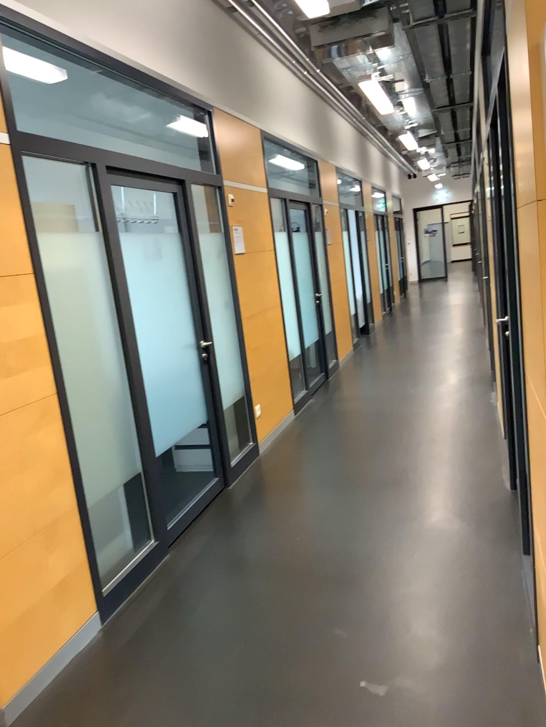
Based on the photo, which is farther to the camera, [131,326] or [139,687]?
[131,326]

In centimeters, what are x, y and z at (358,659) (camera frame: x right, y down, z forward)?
(32, 114, 227)

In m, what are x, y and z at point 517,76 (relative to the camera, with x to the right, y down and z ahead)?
(0.62, -0.70, 1.52)

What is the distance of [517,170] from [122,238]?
1980 mm

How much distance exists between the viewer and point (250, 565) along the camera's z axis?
304 centimetres

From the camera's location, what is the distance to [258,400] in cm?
482

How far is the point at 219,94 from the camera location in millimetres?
4477

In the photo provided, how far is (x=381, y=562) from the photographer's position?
115 inches

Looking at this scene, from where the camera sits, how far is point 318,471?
422 cm

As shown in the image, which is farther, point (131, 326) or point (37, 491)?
point (131, 326)

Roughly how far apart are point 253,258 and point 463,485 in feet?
7.60

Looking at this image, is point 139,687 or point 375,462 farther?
point 375,462

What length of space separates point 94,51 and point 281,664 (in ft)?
9.41

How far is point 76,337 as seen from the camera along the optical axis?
272cm

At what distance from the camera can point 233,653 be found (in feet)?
7.81

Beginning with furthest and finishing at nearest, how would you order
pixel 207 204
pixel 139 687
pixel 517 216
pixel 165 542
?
1. pixel 207 204
2. pixel 165 542
3. pixel 139 687
4. pixel 517 216

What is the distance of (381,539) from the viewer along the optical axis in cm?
313

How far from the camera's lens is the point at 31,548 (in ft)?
7.59

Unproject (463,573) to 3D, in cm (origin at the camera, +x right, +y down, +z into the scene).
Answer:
(86, 98, 273)

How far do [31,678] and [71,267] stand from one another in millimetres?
1691

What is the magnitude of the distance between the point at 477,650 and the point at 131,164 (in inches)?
108

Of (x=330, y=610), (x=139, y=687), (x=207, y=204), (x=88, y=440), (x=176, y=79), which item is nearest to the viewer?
(x=139, y=687)

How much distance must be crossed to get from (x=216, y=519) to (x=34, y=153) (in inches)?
87.8
